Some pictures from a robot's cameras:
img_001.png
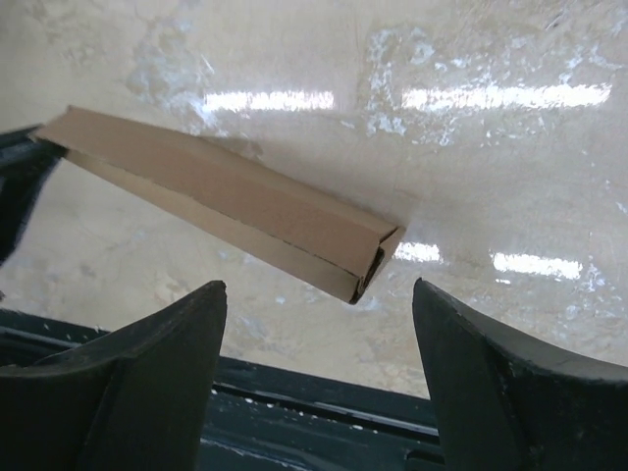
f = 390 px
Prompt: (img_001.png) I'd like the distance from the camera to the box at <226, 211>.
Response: Somewhere near 7.2 inches.

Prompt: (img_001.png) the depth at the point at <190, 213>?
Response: I'd estimate 7.9 inches.

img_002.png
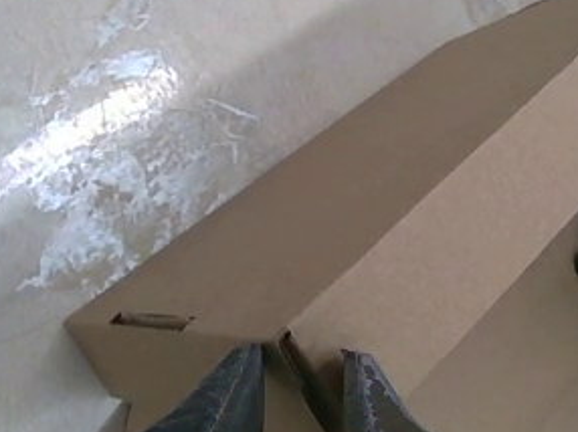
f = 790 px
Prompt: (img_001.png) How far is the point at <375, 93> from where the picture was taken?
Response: Approximately 11.3 inches.

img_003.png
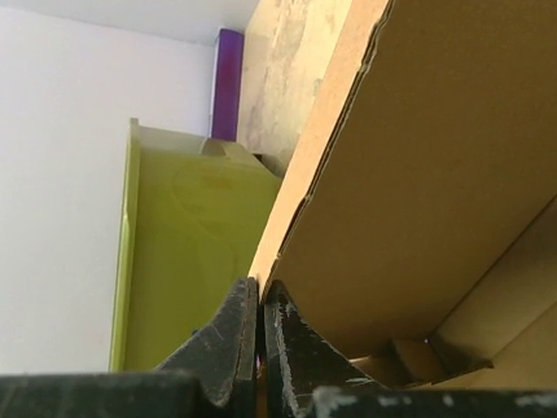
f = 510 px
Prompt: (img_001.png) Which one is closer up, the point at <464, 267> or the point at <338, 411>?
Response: The point at <464, 267> is closer.

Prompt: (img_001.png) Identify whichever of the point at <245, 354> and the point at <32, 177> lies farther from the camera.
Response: My answer is the point at <245, 354>.

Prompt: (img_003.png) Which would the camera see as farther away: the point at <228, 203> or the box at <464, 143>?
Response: the point at <228, 203>

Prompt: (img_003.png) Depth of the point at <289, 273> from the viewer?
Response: It's about 5.6 inches away.

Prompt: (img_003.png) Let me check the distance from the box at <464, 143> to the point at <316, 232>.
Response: About 1.8 inches, straight-line.

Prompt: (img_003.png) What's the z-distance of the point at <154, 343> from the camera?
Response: Approximately 19.2 inches.

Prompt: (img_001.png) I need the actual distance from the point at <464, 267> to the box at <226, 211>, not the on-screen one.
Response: It's about 7.6 inches.

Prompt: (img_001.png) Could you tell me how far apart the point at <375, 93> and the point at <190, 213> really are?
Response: Roughly 6.6 inches.

